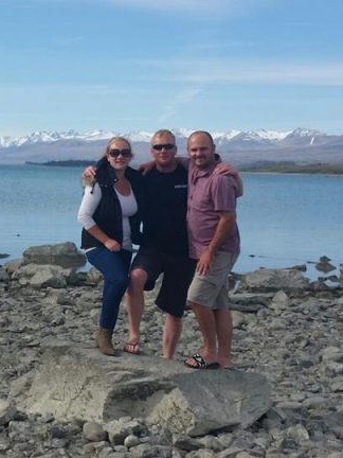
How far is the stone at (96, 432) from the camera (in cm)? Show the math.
Opposite edges: (81, 433), (107, 433)
Actual size ~ 24.5 cm
Size in the image = 107 - 81 = 26 px
Focal length ~ 910 px
Depth = focal length * actual size / size in the image = 910 * 24.5 / 26 = 857.5 cm
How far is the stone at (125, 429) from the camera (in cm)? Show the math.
Opposite edges: (107, 436), (141, 423)
Actual size ~ 34.6 cm
Size in the image = sqrt((141 - 107)**2 + (436 - 423)**2) = 36 px
Depth = focal length * actual size / size in the image = 910 * 34.6 / 36 = 874.6 cm
